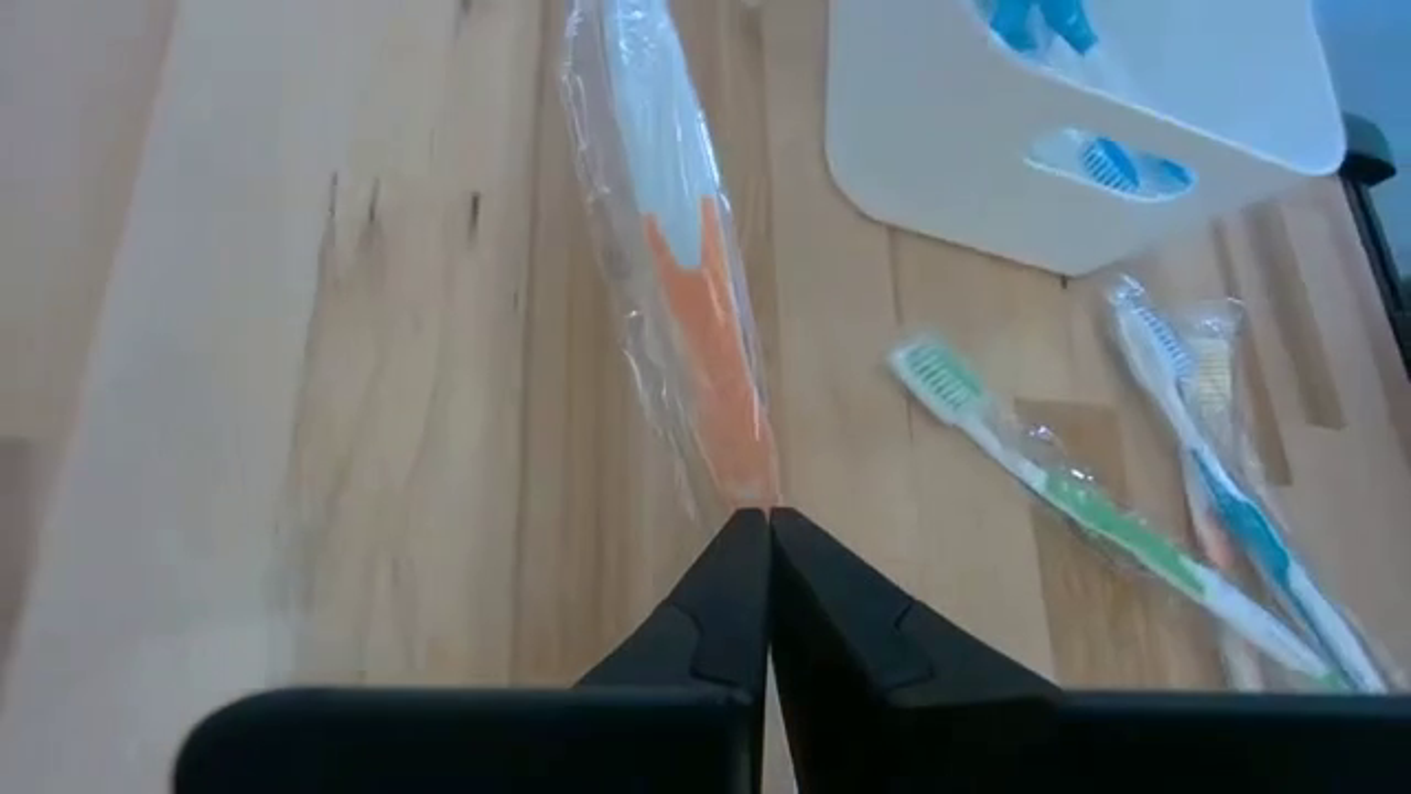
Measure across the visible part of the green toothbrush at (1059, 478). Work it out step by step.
True span ≈ 17.0 cm
Edges: (900, 347), (1291, 669)
Span in the image = √((1291 - 900)² + (669 - 347)²) = 507 px
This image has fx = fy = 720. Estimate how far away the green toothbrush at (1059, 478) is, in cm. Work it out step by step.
Distance = focal length × true span / span in the image = 720 × 17.0 / 507 = 24.1 cm
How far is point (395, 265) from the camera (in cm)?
19.2
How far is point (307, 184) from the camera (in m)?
0.191
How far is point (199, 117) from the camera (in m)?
0.186
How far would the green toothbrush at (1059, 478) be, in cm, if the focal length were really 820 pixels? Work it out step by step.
Distance = focal length × true span / span in the image = 820 × 17.0 / 507 = 27.5 cm
